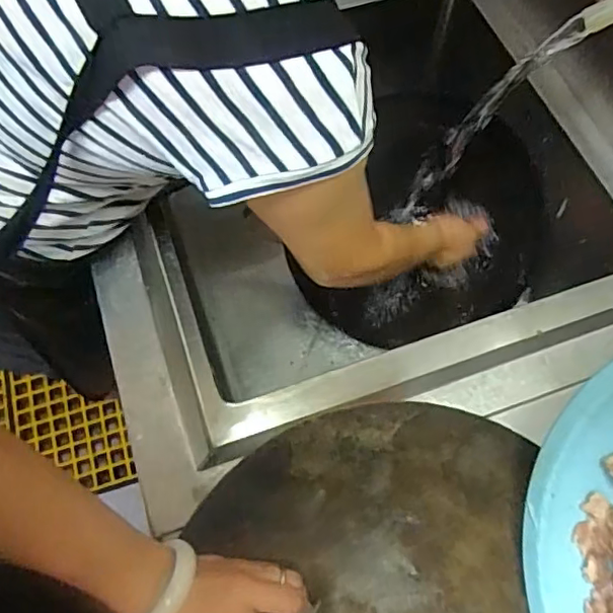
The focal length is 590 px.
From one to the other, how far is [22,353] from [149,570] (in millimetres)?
437

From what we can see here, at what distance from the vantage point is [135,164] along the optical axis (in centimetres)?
45.4

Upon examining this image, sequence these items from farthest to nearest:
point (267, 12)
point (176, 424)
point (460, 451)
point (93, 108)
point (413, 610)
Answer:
point (176, 424) > point (460, 451) > point (413, 610) > point (93, 108) > point (267, 12)

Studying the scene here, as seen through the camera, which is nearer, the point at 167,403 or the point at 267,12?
the point at 267,12

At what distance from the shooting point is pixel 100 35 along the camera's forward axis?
0.369 meters

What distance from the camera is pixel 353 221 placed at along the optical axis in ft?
1.747

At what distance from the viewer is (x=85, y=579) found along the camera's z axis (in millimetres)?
402

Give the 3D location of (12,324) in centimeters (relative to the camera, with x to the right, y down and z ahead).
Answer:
(-34.4, 2.1, 69.4)

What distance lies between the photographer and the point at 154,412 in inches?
22.46

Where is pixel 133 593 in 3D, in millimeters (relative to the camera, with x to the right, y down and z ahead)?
(-123, 203, 419)

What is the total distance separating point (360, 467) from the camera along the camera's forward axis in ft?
1.665

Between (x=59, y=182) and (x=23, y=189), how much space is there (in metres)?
0.030

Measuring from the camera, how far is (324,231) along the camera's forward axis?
51.8 cm

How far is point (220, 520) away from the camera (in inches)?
19.27

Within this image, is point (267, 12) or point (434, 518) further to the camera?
point (434, 518)

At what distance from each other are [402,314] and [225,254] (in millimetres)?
339

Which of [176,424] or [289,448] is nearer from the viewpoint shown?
[289,448]

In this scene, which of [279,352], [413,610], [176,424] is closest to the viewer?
[413,610]

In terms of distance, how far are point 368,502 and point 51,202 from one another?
14.63 inches

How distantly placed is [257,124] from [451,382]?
1.044 ft

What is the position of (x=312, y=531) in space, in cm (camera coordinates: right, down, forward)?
(0.5, 18.4, 48.3)

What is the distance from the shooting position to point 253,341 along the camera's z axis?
91.4 cm

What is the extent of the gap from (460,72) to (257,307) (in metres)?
0.457
